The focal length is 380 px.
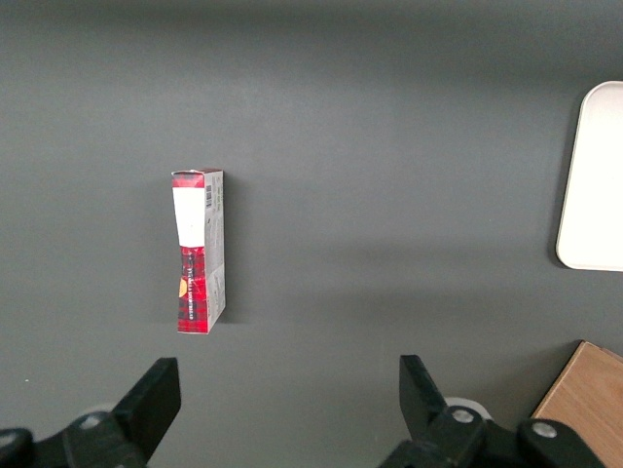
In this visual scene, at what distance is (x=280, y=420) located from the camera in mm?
606

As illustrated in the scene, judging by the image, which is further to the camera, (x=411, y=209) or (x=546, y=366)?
(x=546, y=366)

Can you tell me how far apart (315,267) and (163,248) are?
8.86 inches

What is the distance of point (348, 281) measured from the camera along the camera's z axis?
56.1 cm

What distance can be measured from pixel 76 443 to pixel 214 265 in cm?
41.8

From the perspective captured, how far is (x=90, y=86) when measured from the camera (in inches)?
19.86

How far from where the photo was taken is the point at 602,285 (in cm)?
56.7

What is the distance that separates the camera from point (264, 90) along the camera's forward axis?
50.7cm

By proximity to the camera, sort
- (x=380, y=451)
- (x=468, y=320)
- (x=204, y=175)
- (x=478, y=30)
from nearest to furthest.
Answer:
(x=204, y=175), (x=478, y=30), (x=468, y=320), (x=380, y=451)

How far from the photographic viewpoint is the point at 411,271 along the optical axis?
0.558 m

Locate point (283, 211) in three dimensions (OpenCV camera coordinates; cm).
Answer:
(-4.4, -4.0, 54.1)

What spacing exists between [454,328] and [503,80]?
0.359 metres

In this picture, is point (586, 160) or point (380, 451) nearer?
point (586, 160)

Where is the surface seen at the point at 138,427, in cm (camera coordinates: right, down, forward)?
(-5.1, 5.5, 10.9)

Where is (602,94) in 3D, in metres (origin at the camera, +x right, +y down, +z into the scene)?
(0.388, -0.195, 0.507)

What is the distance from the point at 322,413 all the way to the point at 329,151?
1.344ft

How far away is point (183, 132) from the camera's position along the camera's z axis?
516 mm

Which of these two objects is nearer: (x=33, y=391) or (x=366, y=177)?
(x=366, y=177)

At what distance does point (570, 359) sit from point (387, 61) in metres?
0.521

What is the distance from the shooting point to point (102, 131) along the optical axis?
515 millimetres

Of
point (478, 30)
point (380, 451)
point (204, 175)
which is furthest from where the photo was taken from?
point (380, 451)

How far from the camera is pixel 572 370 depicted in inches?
22.19

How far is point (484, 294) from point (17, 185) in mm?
695
